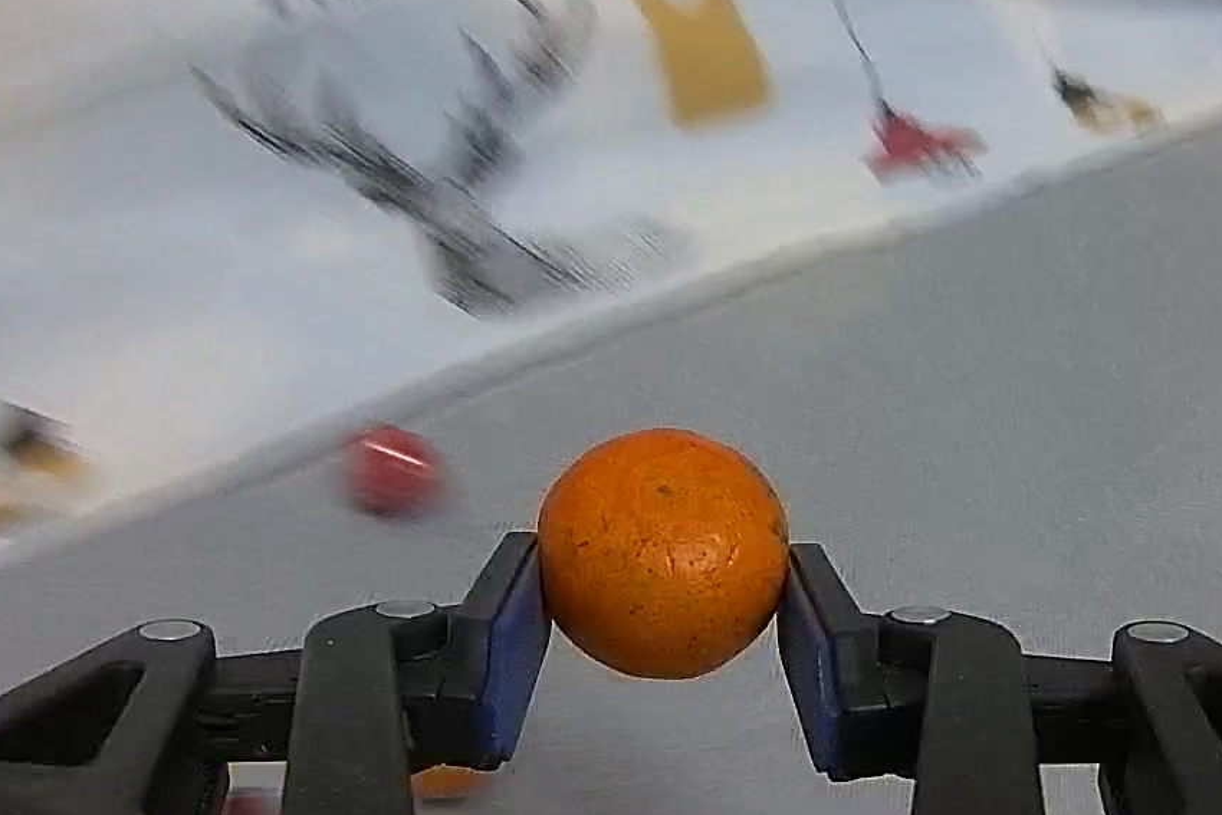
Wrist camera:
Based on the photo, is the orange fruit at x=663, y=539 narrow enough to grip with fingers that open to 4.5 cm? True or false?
true
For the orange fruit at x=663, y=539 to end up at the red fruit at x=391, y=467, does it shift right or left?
left
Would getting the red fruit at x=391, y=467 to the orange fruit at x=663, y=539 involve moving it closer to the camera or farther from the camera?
closer
